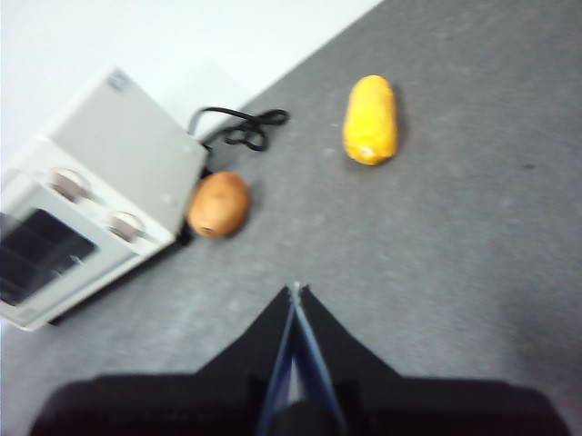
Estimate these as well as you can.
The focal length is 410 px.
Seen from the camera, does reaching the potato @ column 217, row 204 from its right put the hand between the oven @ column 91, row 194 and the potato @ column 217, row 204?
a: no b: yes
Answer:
a
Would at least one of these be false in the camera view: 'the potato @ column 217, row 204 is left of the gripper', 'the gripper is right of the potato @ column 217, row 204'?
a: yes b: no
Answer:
b
